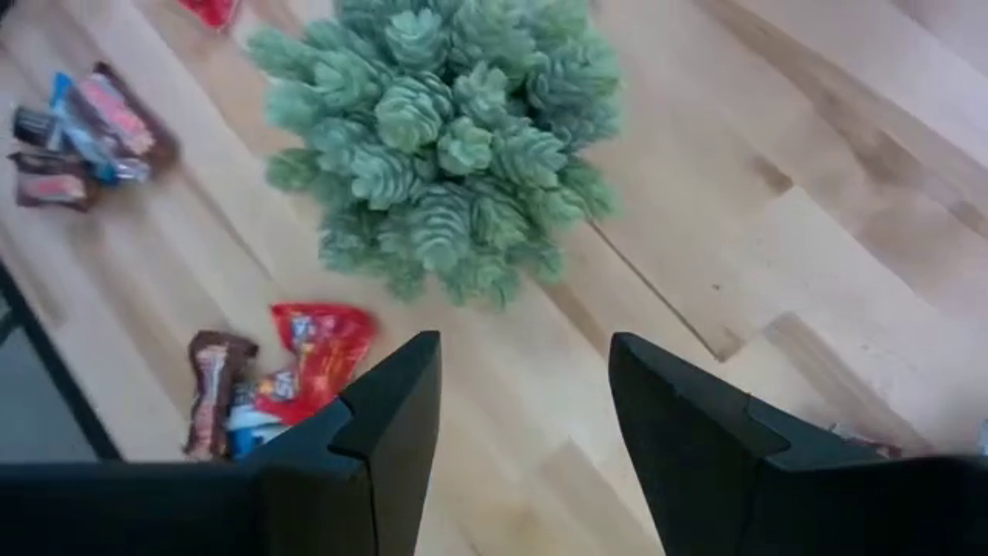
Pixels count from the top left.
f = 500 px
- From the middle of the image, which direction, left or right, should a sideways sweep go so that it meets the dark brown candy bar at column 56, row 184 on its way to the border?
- Left.
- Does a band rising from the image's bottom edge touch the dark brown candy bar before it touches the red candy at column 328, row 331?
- No.
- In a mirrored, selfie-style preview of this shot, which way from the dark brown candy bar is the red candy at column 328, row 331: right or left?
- Left.
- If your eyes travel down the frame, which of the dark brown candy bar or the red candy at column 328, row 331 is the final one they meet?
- The red candy.
